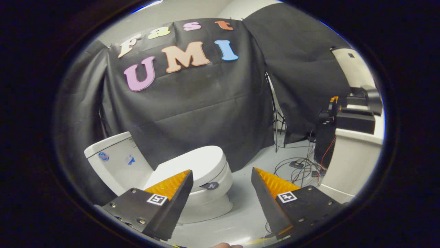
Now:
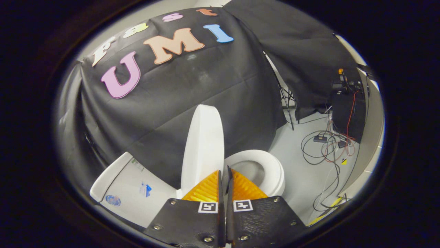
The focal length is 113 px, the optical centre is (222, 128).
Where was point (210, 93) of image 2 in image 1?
[203, 104]
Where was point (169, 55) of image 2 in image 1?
[179, 67]
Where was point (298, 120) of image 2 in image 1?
[285, 144]
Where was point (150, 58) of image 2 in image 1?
[164, 65]
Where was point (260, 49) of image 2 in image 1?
[262, 69]
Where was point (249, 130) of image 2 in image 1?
[228, 141]
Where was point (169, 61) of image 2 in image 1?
[178, 71]
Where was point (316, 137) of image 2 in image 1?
[293, 163]
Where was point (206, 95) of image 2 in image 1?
[200, 105]
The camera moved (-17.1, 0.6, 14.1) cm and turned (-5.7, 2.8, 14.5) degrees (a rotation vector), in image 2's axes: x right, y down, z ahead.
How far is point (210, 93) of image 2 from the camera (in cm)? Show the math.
In image 1: (203, 104)
Lens distortion: too large to triangulate
Depth: about 66.8 cm
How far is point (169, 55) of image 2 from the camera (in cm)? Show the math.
In image 1: (179, 67)
Lens distortion: too large to triangulate
Depth: about 51.1 cm
